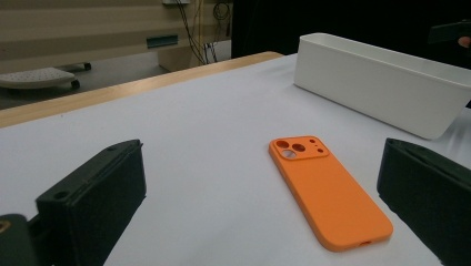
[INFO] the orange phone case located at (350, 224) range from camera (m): 0.220
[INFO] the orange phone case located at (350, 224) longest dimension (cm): 15.0
